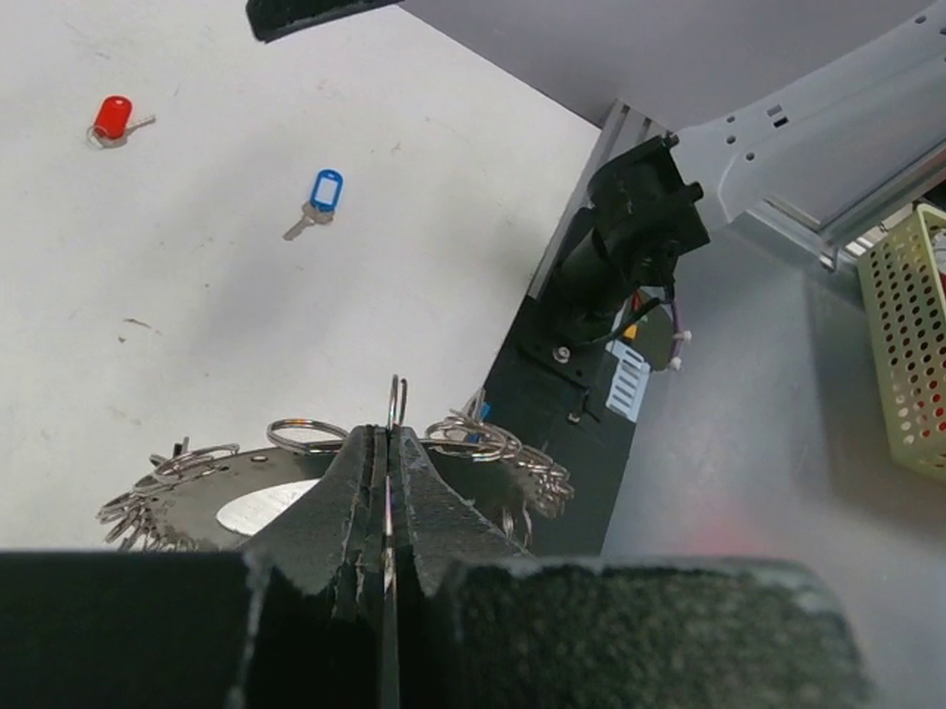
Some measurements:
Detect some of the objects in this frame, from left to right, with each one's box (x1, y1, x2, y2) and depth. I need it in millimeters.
silver key: [284, 201, 334, 241]; 518 mm
blue key tag: [310, 170, 343, 213]; 530 mm

